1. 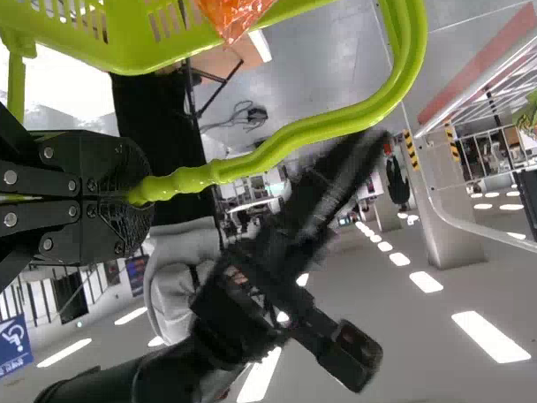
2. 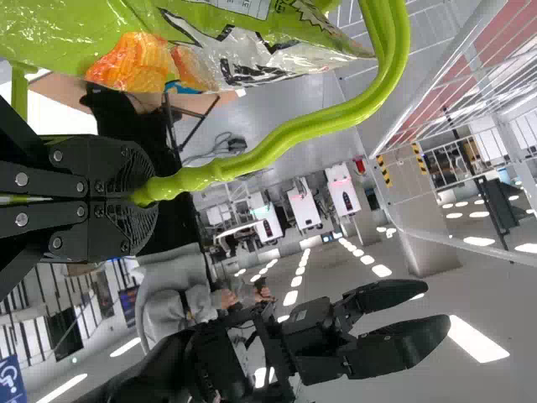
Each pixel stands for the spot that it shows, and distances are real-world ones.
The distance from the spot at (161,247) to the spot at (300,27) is 55.1 inches.
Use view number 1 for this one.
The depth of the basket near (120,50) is 14.4 inches.
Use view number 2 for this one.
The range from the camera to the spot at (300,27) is 6.6 inches.
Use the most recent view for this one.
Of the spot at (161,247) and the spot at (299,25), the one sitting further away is the spot at (161,247).
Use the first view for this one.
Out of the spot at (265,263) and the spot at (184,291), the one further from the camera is the spot at (184,291).
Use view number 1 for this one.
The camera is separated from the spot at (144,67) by 14.9 inches.
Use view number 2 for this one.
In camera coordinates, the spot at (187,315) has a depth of 55.3 inches.
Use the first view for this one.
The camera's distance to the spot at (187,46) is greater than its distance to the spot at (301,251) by 2.9 inches.
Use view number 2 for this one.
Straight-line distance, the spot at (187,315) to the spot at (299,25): 55.8 inches.
